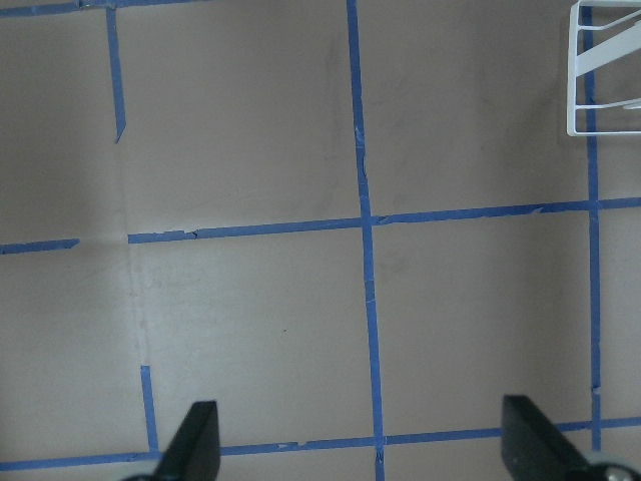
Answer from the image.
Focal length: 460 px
Check: point (91, 297) nearer than 10 inches to camera? Return a boolean.
false
Check: point (193, 298) nearer than 11 inches to camera? Return a boolean.
false
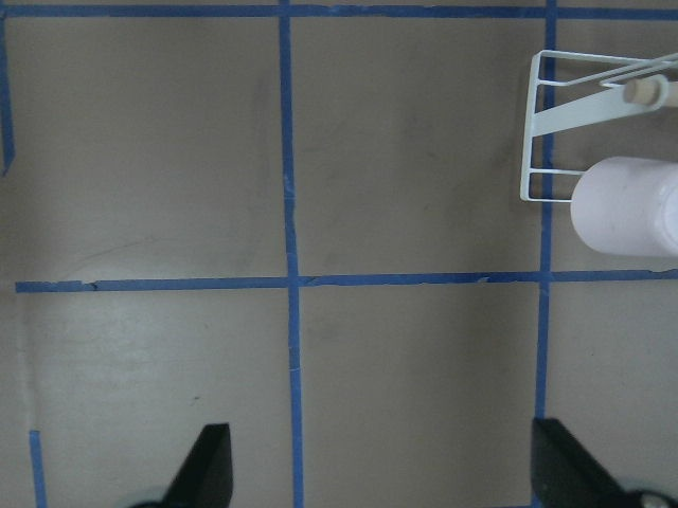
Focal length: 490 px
Check: point (578, 275) nearer than 30 inches to camera? Return a boolean.
true
Check: point (237, 473) nearer than 30 inches to camera? Return a boolean.
true
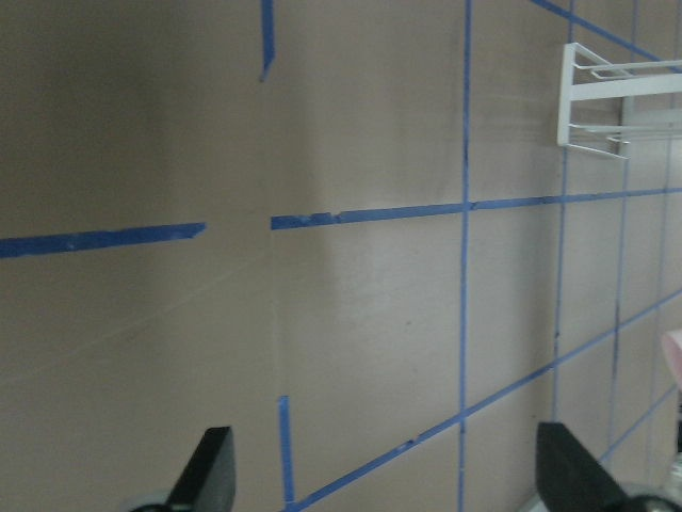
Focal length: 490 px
Check: point (278, 60) nearer than 10 inches to camera? Return a boolean.
false
Check: point (245, 47) nearer than 8 inches to camera? Return a boolean.
false
